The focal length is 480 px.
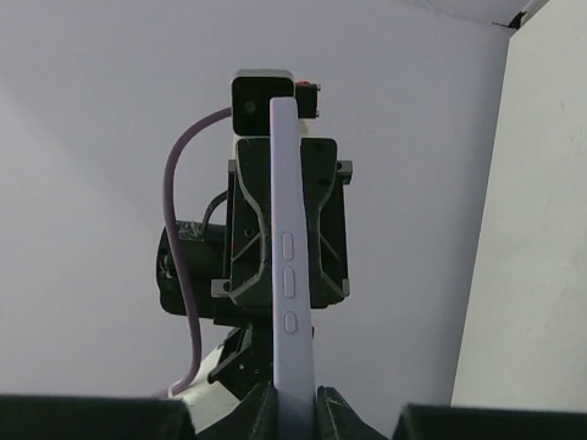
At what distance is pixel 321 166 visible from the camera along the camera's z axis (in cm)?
22.6

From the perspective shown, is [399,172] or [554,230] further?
[399,172]

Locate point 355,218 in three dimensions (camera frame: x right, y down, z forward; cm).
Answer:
(9.3, -0.2, 71.8)

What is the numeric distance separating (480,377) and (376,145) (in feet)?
1.148

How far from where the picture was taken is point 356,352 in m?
0.704

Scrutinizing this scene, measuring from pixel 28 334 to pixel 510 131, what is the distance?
0.716 m

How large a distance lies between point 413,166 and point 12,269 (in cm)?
59.6

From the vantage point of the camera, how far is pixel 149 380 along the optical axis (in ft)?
2.227

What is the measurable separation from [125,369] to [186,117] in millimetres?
369

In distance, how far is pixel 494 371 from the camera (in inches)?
22.44

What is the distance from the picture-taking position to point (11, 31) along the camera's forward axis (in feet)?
2.270

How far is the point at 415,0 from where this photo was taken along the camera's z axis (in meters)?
0.731

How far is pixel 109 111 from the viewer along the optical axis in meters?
0.699

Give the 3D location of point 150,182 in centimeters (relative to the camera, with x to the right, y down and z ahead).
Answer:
(-20.5, -5.5, 69.0)

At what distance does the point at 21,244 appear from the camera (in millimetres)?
673

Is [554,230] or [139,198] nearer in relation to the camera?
[554,230]

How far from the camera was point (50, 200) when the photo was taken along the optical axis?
2.231ft

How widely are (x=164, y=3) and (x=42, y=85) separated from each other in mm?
219

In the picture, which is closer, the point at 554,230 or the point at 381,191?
the point at 554,230

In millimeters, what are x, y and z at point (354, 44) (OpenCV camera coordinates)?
(94, -271, 728)

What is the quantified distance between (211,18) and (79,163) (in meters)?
0.293
